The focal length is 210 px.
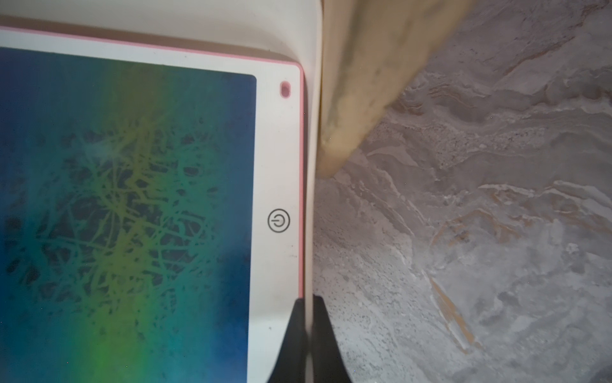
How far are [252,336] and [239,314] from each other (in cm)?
1.5

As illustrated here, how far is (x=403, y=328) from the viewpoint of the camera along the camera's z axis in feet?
0.489

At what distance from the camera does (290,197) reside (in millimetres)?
133

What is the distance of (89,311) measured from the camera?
10.9 cm

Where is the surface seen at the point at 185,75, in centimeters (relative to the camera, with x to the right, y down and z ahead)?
(-6.9, -6.0, 12.2)

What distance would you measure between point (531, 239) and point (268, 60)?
218 mm

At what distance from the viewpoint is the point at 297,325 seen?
2.97 inches

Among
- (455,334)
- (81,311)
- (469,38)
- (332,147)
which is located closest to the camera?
(332,147)

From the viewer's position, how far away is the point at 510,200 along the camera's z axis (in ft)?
0.523

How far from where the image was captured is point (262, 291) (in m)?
0.127

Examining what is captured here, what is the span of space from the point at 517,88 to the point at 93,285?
1.006 feet

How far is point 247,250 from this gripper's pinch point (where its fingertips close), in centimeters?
4.9

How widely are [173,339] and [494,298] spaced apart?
0.208 metres

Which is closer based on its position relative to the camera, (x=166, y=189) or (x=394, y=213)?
(x=166, y=189)

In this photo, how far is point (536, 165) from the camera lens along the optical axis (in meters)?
0.162

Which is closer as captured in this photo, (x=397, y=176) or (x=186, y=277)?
(x=186, y=277)

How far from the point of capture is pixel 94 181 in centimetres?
11.2

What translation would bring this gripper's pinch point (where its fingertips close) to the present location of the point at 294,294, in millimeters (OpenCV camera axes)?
(-8, 9, 35)

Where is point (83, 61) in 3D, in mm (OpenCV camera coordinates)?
(-121, -64, 116)

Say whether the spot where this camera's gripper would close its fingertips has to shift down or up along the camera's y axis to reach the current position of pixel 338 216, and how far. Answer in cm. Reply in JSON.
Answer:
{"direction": "up", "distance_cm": 3.1}

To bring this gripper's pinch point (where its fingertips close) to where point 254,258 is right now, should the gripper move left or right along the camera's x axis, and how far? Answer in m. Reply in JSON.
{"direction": "left", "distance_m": 0.031}

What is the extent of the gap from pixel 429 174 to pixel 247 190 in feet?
0.433

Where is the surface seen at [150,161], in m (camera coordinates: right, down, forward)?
(-0.085, -0.014, 0.116)

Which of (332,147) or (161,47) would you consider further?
(161,47)

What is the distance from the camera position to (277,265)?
0.130 meters

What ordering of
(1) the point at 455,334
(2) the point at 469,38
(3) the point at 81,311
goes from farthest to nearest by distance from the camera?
(2) the point at 469,38 → (1) the point at 455,334 → (3) the point at 81,311

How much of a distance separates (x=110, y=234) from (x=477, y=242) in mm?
232
